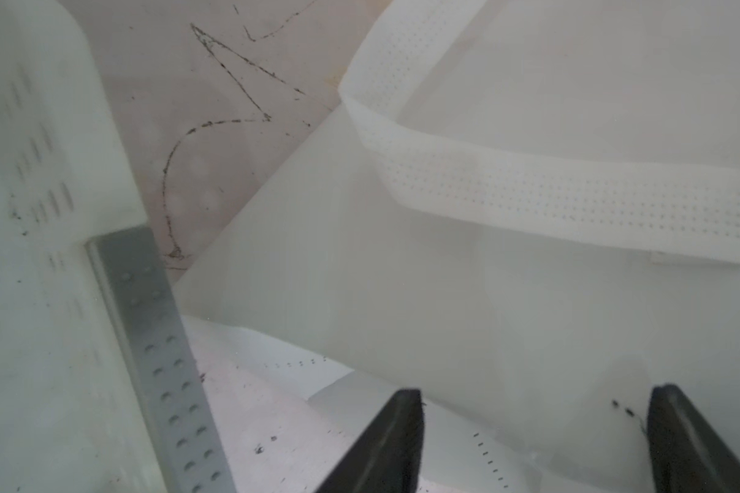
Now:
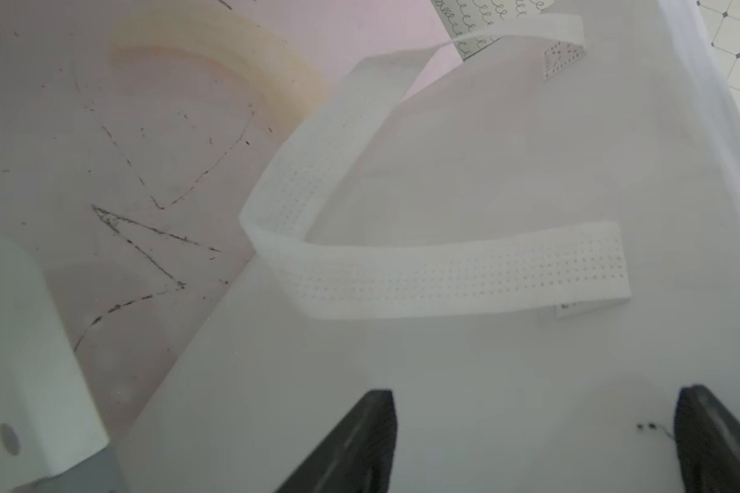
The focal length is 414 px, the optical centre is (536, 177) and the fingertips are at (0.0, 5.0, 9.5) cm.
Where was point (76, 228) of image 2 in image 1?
[175, 42]
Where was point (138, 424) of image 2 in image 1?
[224, 233]
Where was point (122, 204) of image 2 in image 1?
[218, 28]
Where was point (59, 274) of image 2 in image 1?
[160, 81]
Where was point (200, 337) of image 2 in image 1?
[282, 172]
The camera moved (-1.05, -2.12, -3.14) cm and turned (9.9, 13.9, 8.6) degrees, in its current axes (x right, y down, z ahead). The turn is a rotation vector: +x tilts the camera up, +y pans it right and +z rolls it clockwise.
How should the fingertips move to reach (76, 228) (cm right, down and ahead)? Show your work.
In image 1: (175, 42)
Lens distortion: small
Corrected for the turn = (175, 42) rotated by (-9.9, -13.9, -8.6) degrees = (-52, 167)
Disparity in x = -52 - 76 = -128 px
Pixels from centre = -52 - 536 = -588 px
Depth = (focal length * move right - pixels from centre * move ahead) / disparity = (414 * (-1.05) - (-588) * (-3.14)) / (-128) = (-434.7 - 1846.32) / (-128) = -2281.02 / (-128) = 17.8 cm
Right of the camera: about -19.9 cm
Down from the camera: about 2.1 cm
From the fingertips = (right, down, depth) - fingertips = (-19.9, 2.1, 17.8) - (0.0, 5.0, 9.5) = (-19.9, -2.9, 8.3) cm
If I closed now, would that point be between the fingertips? no
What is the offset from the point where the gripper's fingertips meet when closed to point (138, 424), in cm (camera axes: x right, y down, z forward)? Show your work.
In image 1: (224, 233)
Lens distortion: small
Corrected for the turn = (224, 233) rotated by (-9.9, -13.9, -8.6) degrees = (23, 407)
Disparity in x = 23 - 138 = -115 px
Pixels from centre = 23 - 536 = -513 px
Depth = (focal length * move right - pixels from centre * move ahead) / disparity = (414 * (-1.05) - (-513) * (-3.14)) / (-115) = (-434.7 - 1610.82) / (-115) = -2045.52 / (-115) = 17.8 cm
Right of the camera: about -17.2 cm
Down from the camera: about 10.0 cm
From the fingertips = (right, down, depth) - fingertips = (-17.2, 10.0, 17.8) - (0.0, 5.0, 9.5) = (-17.2, 5.0, 8.3) cm
If I closed now, would that point be between the fingertips? no
